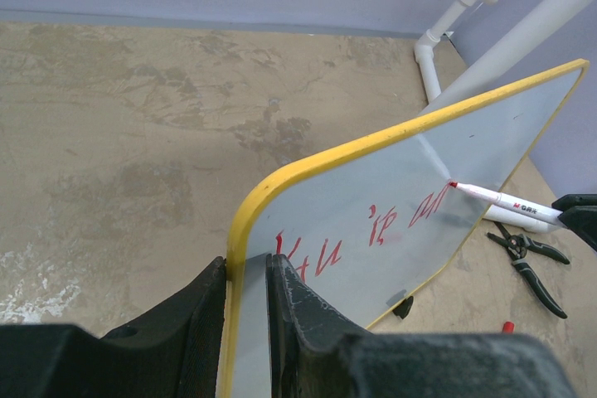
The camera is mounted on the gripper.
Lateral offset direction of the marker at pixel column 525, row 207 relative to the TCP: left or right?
Right
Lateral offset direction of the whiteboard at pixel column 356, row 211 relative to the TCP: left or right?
Right
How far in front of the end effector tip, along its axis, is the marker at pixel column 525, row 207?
7.8 cm
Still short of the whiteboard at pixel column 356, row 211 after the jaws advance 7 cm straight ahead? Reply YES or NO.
NO
